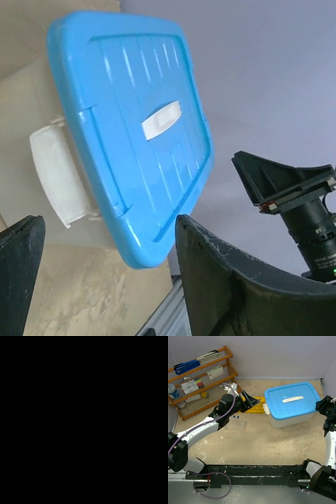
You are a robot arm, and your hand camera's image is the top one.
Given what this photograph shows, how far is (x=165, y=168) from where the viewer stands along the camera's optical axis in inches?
13.58

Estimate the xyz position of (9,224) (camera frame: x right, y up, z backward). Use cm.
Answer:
(-18.4, -6.6, -32.6)

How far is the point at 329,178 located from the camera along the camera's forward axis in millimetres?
425

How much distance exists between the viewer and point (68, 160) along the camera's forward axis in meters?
0.241

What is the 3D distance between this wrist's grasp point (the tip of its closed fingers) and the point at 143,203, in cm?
13.9

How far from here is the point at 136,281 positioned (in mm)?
591

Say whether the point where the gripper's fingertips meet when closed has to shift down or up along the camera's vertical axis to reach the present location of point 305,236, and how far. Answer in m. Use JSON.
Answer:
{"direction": "down", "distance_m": 0.069}

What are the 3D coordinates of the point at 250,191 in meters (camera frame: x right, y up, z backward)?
(0.117, -0.034, -0.456)

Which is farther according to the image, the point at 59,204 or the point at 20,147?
the point at 20,147

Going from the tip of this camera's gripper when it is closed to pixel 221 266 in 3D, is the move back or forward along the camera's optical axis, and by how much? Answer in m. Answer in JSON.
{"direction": "back", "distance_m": 0.059}

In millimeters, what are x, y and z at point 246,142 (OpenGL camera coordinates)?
(167, 56, -690)

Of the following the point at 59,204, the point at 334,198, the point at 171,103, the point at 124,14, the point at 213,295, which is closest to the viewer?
the point at 213,295

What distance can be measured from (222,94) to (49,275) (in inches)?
20.46

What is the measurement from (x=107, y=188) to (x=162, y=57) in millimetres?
225

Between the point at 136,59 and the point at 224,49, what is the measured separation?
1.396 feet

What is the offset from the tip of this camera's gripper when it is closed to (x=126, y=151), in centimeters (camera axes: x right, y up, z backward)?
(-0.9, 4.0, -12.5)

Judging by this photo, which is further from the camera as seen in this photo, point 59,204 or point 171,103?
point 171,103

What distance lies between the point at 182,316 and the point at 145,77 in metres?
0.629

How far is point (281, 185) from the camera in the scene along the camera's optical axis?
0.438 metres

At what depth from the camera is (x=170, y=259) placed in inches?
30.70

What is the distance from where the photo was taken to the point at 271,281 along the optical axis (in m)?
0.075

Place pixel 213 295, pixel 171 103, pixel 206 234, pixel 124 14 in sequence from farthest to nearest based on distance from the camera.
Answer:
pixel 171 103, pixel 124 14, pixel 206 234, pixel 213 295

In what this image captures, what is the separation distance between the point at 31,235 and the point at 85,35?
17.2cm

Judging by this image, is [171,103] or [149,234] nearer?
[149,234]

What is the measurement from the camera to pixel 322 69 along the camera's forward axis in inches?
24.67

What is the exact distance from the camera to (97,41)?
9.85 inches

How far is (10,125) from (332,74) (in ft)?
1.956
